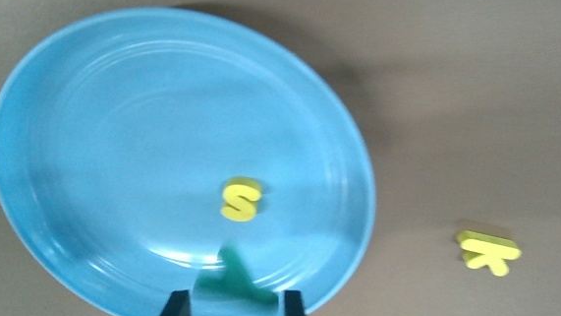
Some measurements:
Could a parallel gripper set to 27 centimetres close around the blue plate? yes
